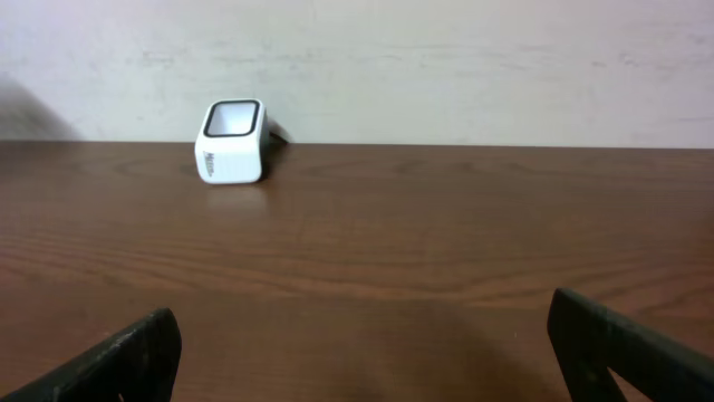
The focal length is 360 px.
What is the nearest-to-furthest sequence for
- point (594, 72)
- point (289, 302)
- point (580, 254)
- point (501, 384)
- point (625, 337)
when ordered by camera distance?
1. point (625, 337)
2. point (501, 384)
3. point (289, 302)
4. point (580, 254)
5. point (594, 72)

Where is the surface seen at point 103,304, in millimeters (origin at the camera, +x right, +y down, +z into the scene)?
(-224, 94, 321)

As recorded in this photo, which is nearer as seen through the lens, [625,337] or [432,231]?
[625,337]

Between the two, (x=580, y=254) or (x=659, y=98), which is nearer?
(x=580, y=254)

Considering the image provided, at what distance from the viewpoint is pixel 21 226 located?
0.429 metres

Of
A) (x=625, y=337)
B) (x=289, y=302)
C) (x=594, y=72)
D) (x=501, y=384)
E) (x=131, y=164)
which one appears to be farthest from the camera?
(x=131, y=164)

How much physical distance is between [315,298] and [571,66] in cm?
47.9

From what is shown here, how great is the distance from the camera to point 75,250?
38.7 cm

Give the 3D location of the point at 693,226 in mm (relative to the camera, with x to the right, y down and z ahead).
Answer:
(373, 29, 394)

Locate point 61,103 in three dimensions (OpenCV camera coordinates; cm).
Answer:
(-50.1, -16.5, 61.5)

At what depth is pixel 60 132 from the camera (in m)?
0.647

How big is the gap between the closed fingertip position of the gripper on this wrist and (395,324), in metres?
0.212

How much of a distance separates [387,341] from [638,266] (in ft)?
0.843

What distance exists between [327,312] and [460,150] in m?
0.374

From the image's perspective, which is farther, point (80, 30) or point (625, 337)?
point (80, 30)

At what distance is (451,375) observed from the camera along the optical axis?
25.5cm

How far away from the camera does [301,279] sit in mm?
341

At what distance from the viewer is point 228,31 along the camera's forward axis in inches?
20.73

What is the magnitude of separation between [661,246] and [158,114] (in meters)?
0.715

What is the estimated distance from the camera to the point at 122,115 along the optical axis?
0.618m

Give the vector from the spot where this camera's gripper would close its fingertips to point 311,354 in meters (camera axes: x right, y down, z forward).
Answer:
(-0.032, 0.082, 0.178)

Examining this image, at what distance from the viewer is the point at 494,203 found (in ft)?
1.444

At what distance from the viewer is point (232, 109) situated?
0.519m

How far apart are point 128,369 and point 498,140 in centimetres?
59.0

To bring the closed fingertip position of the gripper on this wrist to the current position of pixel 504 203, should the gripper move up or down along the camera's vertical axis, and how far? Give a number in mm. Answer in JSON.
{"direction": "up", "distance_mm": 30}

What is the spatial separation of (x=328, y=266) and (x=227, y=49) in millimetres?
382

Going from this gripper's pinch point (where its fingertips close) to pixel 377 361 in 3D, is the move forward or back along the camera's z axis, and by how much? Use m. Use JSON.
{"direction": "forward", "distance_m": 0.171}
